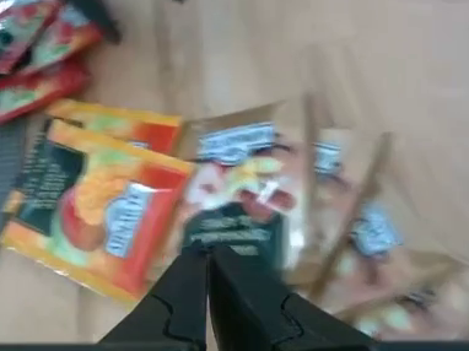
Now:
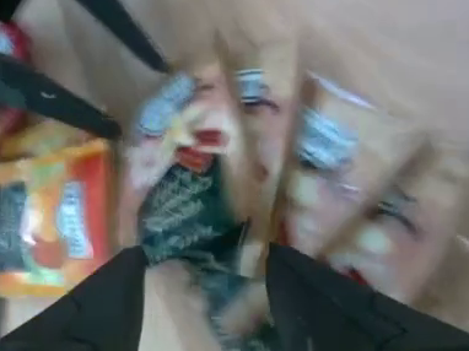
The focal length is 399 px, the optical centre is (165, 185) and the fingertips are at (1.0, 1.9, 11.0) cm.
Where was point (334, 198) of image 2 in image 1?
[369, 278]
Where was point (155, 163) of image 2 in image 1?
[214, 191]
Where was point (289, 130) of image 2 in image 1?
[349, 212]
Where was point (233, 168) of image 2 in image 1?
[294, 232]
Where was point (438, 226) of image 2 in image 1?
[450, 320]
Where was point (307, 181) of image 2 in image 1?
[349, 260]
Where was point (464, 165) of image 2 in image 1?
out of view
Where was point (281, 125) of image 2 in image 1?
[345, 206]
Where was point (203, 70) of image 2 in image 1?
[285, 129]
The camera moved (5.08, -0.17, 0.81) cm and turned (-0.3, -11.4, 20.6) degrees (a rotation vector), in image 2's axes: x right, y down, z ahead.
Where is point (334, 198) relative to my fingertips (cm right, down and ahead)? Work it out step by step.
In image 1: (369, 278)
Lens distortion: small
With the camera's turn undone = (369, 278) rotated by (0.3, 11.4, -20.6) degrees = (504, 185)
Shift in x = 504 - 334 = 170 px
Pixels from centre = 504 - 165 = 339 px
Depth = (focal length * move right - pixels from centre * move ahead) / shift = (399 * 5.08 - 339 * 0.81) / 170 = (2026.92 - 274.59) / 170 = 1752.33 / 170 = 10.3 cm
Right of the camera = (x - centre x) * depth / focal length = (334 - 165) * 10.3 / 399 = 4.4 cm
Down from the camera = (y - centre y) * depth / focal length = (198 - 185) * 10.3 / 399 = 0.3 cm
Offset = (right, down, depth) - fingertips = (4.4, 0.3, 10.3) - (1.0, 1.9, 11.0) = (3.4, -1.6, -0.7) cm
Between the fingers? maybe
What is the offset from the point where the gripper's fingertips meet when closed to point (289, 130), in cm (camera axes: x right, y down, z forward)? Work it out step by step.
In image 1: (349, 212)
Lens distortion: small
With the camera's turn undone = (349, 212) rotated by (0.3, 11.4, -20.6) degrees = (452, 123)
Shift in x = 452 - 289 = 163 px
Pixels from centre = 452 - 165 = 287 px
Depth = (focal length * move right - pixels from centre * move ahead) / shift = (399 * 5.08 - 287 * 0.81) / 163 = (2026.92 - 232.47) / 163 = 1794.45 / 163 = 11.0 cm
Right of the camera = (x - centre x) * depth / focal length = (289 - 165) * 11.0 / 399 = 3.4 cm
Down from the camera = (y - centre y) * depth / focal length = (130 - 185) * 11.0 / 399 = -1.5 cm
Offset = (right, down, depth) - fingertips = (3.4, -1.5, 11.0) - (1.0, 1.9, 11.0) = (2.4, -3.4, 0.0) cm
Between the fingers? no
